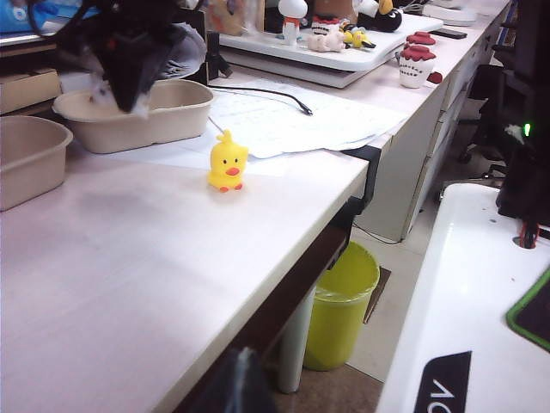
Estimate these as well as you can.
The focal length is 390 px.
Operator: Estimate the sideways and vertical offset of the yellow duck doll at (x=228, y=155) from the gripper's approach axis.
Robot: 4.8 centimeters to the left, 6.3 centimeters down.
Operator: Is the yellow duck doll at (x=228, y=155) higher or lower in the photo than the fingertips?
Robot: Higher.
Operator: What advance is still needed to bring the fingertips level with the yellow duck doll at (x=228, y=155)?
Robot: Roughly 30.0 centimeters.
